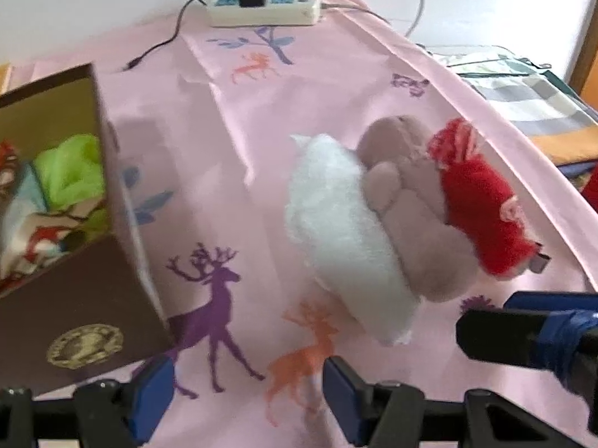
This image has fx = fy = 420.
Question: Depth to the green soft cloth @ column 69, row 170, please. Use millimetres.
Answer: About 280 mm.

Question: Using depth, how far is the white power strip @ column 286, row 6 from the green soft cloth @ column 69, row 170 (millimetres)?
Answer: About 433 mm.

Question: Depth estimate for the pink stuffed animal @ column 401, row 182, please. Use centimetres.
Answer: About 25.0 cm.

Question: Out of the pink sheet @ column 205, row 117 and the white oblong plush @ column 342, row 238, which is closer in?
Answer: The white oblong plush.

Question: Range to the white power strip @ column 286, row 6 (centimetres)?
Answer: About 52.5 cm.

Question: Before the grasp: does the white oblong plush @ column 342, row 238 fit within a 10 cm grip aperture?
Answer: Yes.

